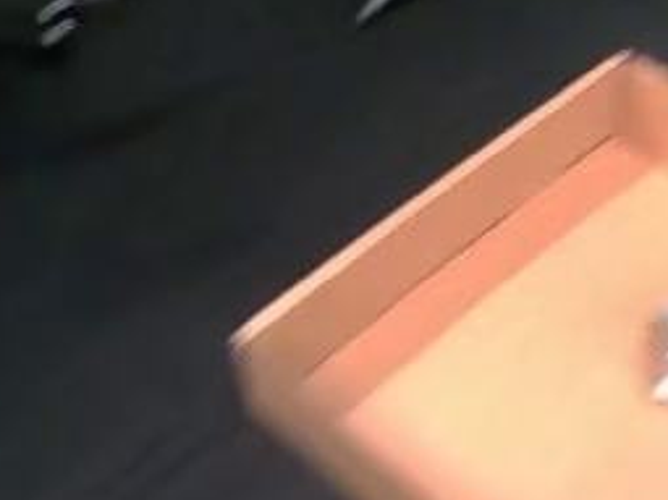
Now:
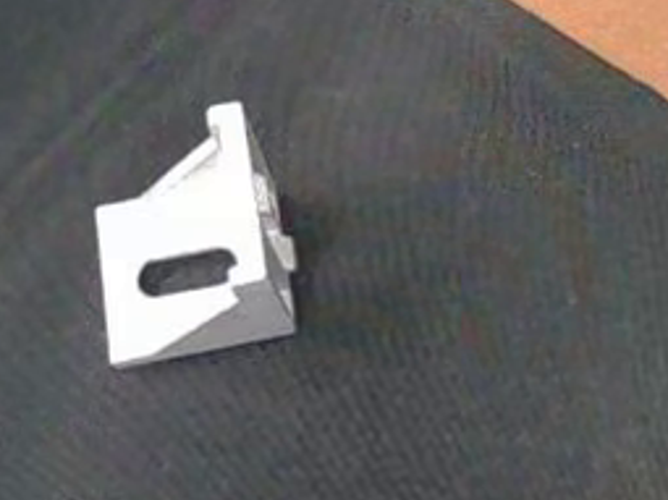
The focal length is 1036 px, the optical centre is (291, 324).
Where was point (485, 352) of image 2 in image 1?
out of view
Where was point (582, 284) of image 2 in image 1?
out of view
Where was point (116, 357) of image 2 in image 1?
out of view
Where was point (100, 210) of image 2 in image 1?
out of view
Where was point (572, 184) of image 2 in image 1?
out of view
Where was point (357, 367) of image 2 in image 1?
out of view
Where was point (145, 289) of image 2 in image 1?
out of view
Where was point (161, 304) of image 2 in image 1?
out of view
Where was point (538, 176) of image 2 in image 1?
out of view
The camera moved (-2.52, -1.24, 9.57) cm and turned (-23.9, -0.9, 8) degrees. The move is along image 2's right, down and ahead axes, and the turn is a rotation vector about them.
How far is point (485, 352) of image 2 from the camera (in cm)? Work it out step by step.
Match in image 1: out of view, so can't triangulate
Depth ≈ 21.1 cm
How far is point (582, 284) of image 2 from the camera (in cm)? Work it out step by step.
Match in image 1: out of view, so can't triangulate
Depth ≈ 21.2 cm
